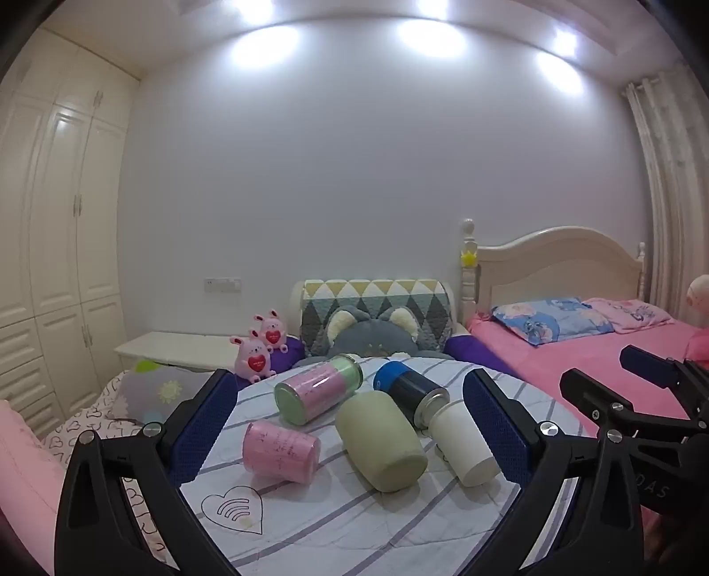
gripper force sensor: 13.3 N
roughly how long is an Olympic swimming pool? 50 metres
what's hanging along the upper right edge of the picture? a light-coloured curtain
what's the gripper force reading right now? The gripper force reads 13.3 N.
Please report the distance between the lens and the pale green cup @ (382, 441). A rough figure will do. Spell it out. twenty-four centimetres
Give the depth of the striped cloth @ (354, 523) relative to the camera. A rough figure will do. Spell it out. eighteen centimetres
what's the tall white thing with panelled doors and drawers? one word Wardrobe
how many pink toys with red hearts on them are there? There are two pink toys with red hearts.
